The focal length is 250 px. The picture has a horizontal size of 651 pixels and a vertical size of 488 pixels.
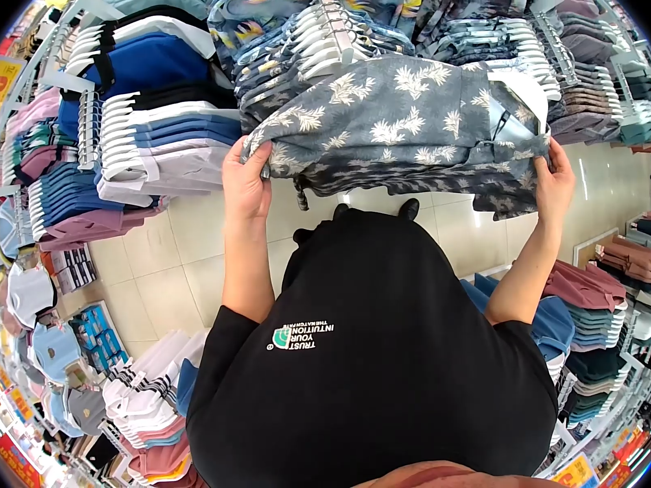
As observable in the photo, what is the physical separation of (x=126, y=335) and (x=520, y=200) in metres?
2.782

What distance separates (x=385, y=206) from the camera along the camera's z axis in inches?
63.40

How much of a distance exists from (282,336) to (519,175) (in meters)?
0.447

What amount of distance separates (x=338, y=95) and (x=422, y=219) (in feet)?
4.533

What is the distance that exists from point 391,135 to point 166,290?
2.159 meters

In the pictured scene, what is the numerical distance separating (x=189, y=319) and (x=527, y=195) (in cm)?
219.6

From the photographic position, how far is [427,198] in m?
1.491

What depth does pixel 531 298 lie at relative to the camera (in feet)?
1.036

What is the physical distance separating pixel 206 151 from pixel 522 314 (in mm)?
726

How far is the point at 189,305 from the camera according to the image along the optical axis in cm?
175.7

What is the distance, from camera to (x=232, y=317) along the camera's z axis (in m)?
0.386

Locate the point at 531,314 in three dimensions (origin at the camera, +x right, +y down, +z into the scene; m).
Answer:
(0.376, 0.123, 0.327)

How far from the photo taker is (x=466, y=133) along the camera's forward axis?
11.53 inches

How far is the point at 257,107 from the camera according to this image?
46.4 centimetres

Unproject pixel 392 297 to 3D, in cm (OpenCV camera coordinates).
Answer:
(7.4, 5.9, 26.3)

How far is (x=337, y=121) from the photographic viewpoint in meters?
0.286

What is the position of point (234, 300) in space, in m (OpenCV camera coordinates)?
(-0.147, 0.090, 0.377)

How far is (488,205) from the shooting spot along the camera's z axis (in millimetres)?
520
